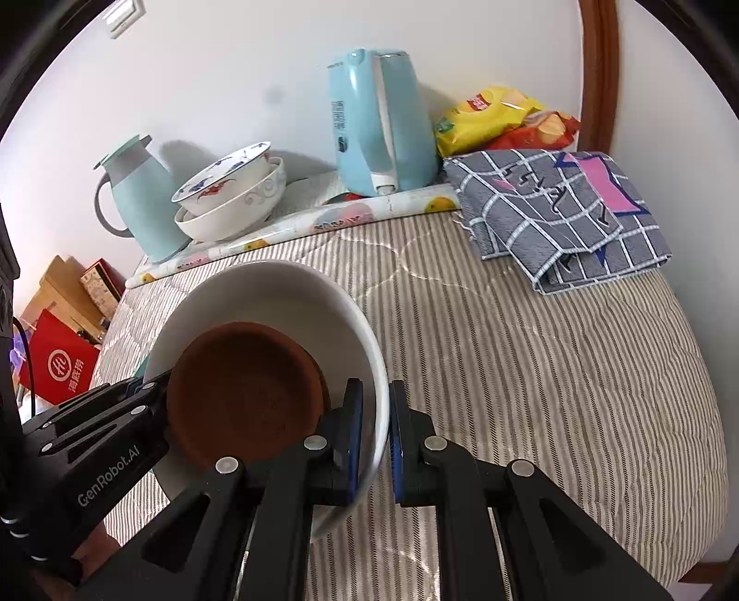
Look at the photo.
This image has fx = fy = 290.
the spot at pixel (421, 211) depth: 32.9 cm.
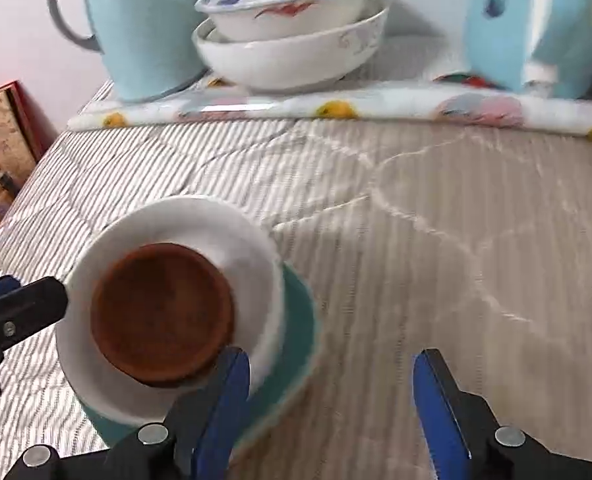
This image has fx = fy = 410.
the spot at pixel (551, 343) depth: 19.8 cm.
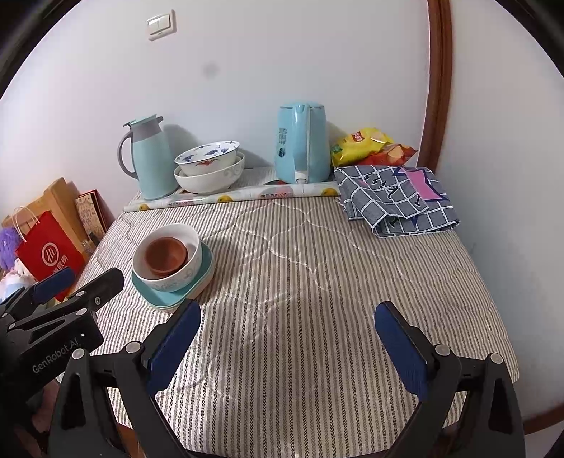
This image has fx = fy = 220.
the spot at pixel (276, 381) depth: 22.4 cm.
